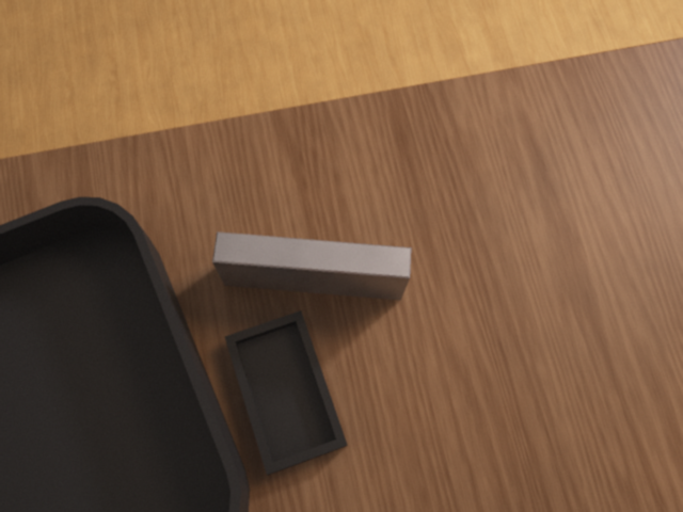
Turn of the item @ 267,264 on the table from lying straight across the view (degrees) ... 5
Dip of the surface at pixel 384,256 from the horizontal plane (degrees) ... 0
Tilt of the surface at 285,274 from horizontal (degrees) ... 90
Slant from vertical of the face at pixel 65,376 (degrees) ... 90
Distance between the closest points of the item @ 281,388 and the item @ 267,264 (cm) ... 1.4
